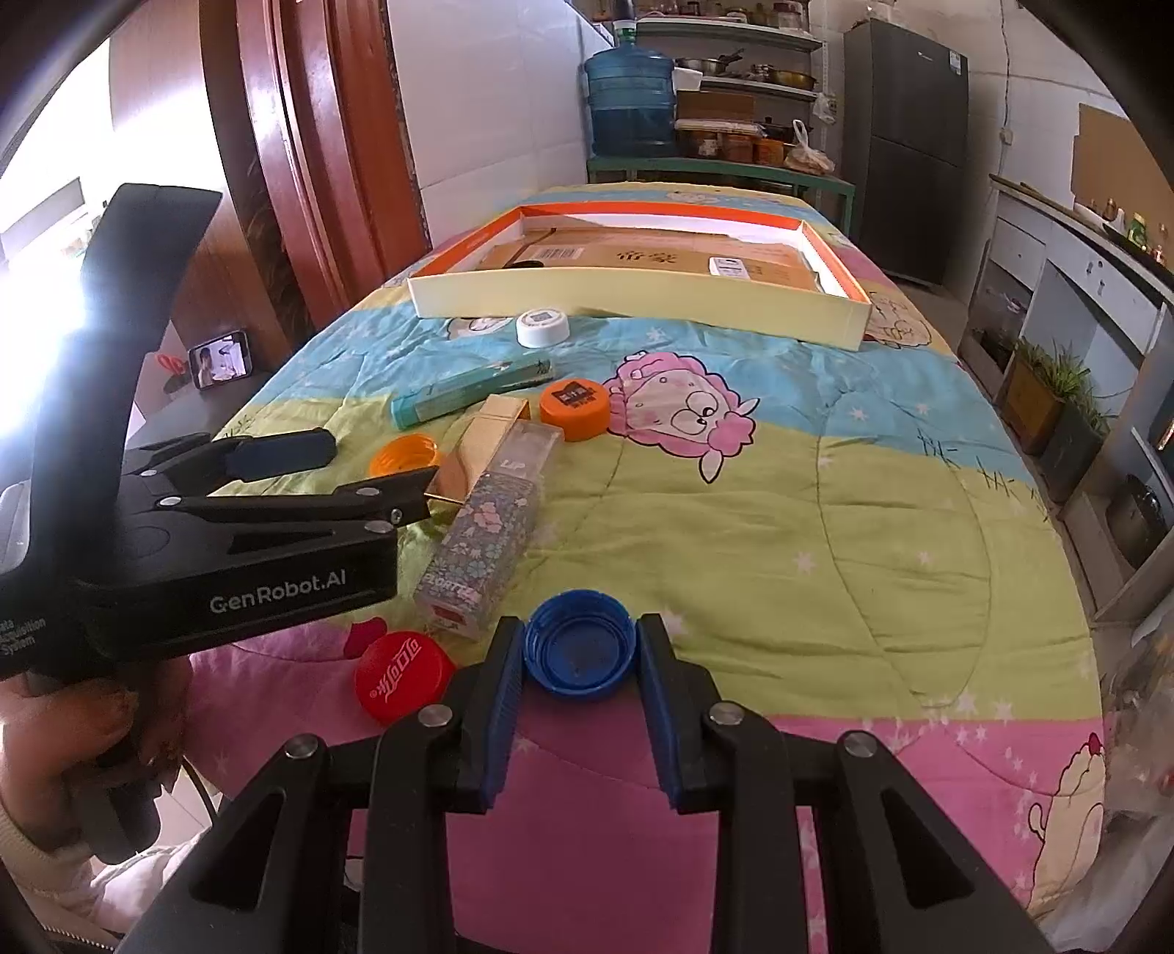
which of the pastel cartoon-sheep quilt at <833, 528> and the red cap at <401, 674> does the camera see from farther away The pastel cartoon-sheep quilt is further away.
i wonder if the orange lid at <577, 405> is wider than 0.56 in yep
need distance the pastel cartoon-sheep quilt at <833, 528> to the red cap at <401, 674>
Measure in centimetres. About 15.1 cm.
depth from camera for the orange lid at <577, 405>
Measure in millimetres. The orange lid at <577, 405> sits about 181 mm away.
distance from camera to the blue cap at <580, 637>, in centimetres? 12.2 cm from the camera.
